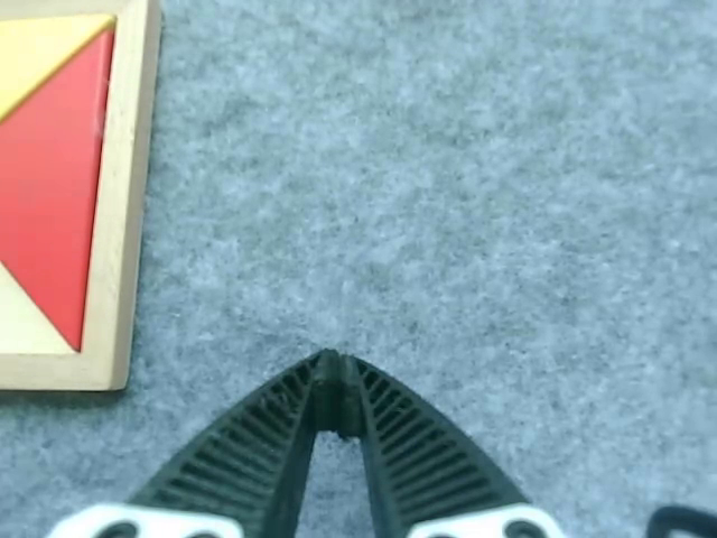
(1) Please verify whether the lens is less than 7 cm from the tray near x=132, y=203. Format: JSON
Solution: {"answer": false}
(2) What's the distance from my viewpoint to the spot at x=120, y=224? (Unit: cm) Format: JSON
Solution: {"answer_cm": 14.2}
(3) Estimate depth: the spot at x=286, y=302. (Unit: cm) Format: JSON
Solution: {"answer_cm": 14.4}
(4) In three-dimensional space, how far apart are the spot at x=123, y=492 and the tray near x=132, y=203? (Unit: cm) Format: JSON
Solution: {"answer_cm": 8.0}
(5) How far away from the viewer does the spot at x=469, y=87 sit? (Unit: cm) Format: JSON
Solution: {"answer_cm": 15.2}
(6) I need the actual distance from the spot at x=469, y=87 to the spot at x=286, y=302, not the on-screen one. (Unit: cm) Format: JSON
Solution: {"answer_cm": 8.4}
